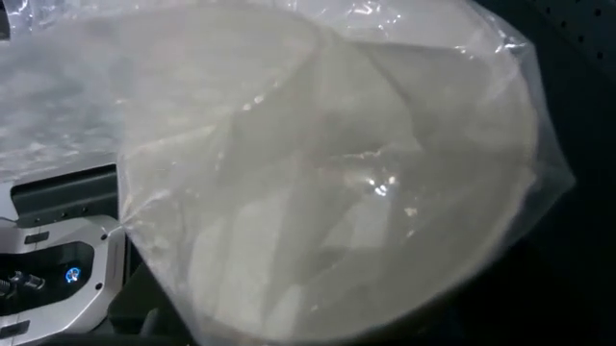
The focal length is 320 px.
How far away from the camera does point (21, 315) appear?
1.046ft

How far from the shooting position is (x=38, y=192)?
394 millimetres

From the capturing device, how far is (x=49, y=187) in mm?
396

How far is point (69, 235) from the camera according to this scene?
36.1 cm

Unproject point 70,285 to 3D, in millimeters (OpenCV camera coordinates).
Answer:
(-260, 125, 342)

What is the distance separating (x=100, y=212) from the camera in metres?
0.395

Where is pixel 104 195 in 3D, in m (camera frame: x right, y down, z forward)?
(-0.263, 0.030, 0.405)

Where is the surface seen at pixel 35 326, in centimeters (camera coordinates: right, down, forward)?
(-27.2, 15.4, 31.2)

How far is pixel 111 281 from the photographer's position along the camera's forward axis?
0.340 meters

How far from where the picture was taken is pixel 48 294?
33.7 centimetres

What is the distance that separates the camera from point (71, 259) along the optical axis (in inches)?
14.07

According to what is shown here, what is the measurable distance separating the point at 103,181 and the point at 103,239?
0.086 m

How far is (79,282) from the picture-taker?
344 mm
